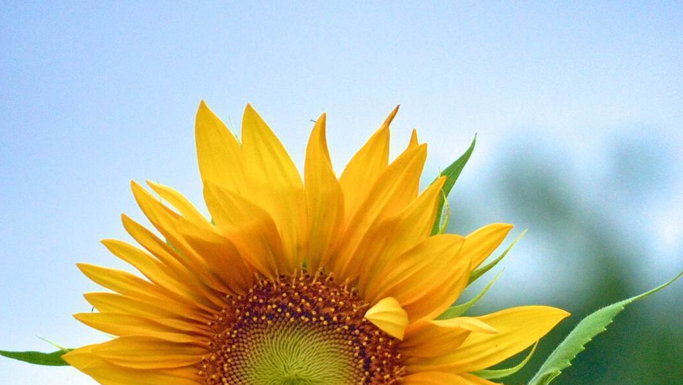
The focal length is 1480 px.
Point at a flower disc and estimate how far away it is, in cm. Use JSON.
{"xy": [296, 378], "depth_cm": 46.7}
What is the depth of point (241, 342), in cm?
47.4
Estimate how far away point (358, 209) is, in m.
0.433
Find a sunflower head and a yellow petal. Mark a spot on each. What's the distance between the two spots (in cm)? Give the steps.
Sunflower head: pixel (287, 370), depth ~ 46.9 cm
Yellow petal: pixel (274, 182), depth ~ 43.4 cm
Difference across the image ~ 5.5 cm
Depth difference = 46.9 - 43.4 = 3.5 cm
Distance = sqrt(difference across the image**2 + depth difference**2) = sqrt(5.5**2 + 3.5**2) = 6.5 cm
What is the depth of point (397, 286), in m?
0.434
